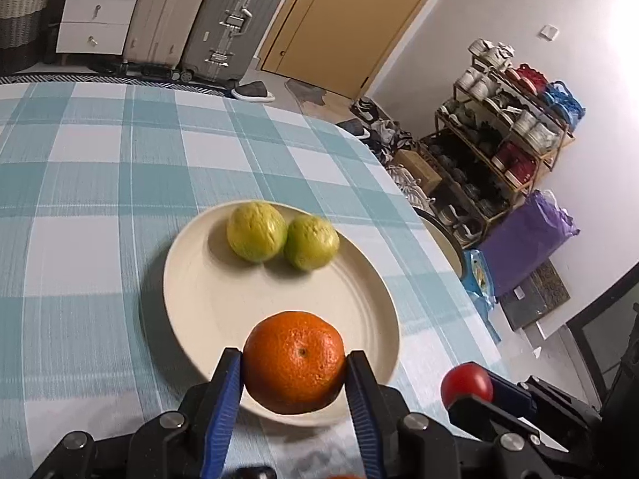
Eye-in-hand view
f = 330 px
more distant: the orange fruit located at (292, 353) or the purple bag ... purple bag
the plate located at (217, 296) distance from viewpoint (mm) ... 241
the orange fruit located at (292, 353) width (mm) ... 38
